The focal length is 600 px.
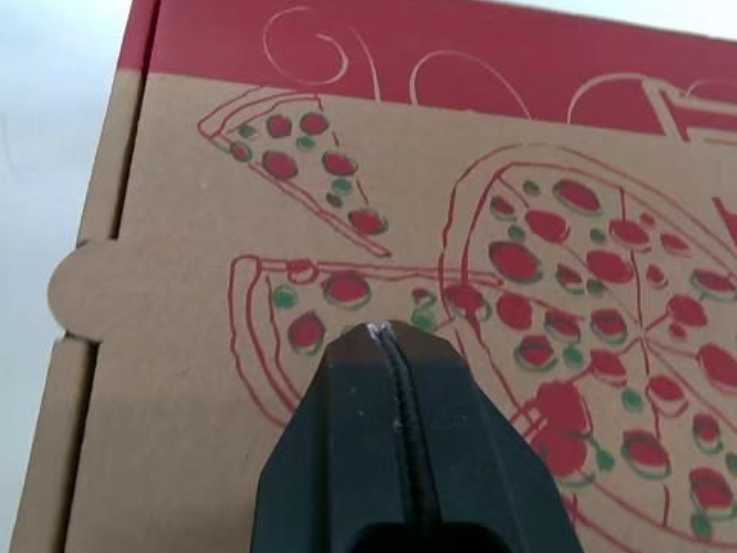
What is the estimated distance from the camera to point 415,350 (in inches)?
3.11

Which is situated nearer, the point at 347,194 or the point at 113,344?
the point at 113,344

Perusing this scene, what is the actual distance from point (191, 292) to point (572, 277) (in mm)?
75

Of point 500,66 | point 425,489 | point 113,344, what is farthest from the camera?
point 500,66

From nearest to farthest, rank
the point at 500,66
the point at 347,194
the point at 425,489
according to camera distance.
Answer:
the point at 425,489 < the point at 347,194 < the point at 500,66

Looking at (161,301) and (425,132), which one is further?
(425,132)

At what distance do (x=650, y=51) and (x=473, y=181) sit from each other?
0.271 feet

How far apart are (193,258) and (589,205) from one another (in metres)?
0.088

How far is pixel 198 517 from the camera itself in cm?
8.3

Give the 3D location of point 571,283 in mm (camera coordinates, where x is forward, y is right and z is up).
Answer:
(123, 41, -1)

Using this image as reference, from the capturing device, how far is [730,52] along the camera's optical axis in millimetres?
183

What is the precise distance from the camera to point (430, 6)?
0.158 metres

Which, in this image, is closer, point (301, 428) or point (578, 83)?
point (301, 428)

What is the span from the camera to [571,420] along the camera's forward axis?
10.6 centimetres

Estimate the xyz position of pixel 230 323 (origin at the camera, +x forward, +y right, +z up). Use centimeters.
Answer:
(10.1, -2.4, -0.8)

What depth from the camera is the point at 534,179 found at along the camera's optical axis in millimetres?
138

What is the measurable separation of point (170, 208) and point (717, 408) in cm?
10.9

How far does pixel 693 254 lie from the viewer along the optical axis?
0.136m

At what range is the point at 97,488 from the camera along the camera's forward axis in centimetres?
8.2

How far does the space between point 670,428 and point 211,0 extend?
135 mm

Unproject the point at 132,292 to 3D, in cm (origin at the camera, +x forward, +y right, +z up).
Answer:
(9.9, -4.0, -0.3)

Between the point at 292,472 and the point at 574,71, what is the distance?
0.137 meters

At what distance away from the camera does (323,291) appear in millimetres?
109
